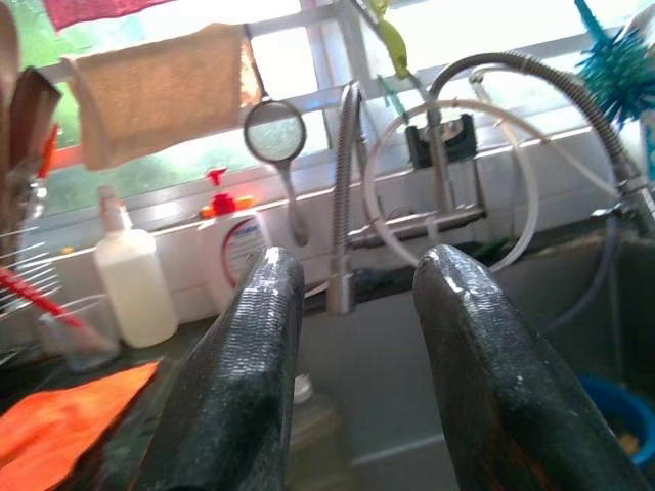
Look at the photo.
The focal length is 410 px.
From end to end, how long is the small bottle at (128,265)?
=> 19.8cm
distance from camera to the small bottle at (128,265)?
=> 48.8cm
